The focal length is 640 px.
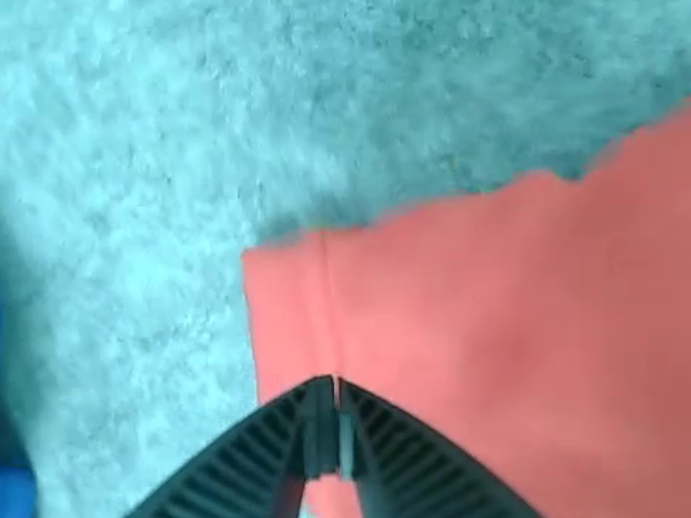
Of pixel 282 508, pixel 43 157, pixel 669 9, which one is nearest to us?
pixel 282 508

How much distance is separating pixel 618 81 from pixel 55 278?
16.6 centimetres

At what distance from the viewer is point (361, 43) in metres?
0.17

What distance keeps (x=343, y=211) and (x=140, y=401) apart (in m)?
0.09

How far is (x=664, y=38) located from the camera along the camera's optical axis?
164 mm

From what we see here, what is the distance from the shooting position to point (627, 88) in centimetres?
16.8

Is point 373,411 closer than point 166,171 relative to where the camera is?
Yes

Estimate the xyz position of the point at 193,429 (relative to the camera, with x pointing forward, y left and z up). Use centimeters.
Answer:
(20.2, 4.8, -5.4)

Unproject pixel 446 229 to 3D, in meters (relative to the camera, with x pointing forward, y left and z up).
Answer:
(0.174, -0.028, 0.008)

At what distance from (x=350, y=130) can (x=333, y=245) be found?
0.03 meters

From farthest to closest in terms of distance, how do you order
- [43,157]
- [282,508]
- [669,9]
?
[43,157]
[669,9]
[282,508]

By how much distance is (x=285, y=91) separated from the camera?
173mm

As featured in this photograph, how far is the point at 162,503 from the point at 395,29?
0.418 ft

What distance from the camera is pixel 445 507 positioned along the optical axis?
0.296 ft

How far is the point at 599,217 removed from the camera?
166 mm

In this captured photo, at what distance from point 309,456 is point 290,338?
0.235 feet

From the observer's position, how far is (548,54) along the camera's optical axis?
167 mm

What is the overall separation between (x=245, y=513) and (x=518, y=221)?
109 millimetres

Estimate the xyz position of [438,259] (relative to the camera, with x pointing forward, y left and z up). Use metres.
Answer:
(0.172, -0.025, 0.000)

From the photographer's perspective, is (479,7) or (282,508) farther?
(479,7)

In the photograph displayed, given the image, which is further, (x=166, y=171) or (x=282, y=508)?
(x=166, y=171)

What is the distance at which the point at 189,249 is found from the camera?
18.7 cm

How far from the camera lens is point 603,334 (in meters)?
0.17
